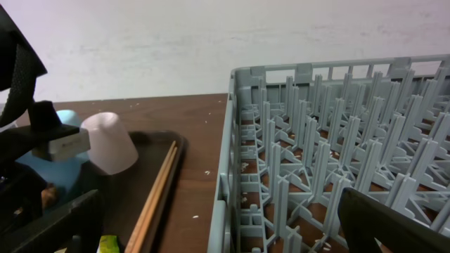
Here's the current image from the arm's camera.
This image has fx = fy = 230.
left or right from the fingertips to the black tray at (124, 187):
left
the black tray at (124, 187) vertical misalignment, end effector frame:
down 0.16 m
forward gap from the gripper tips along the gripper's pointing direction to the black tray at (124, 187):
0.20 m
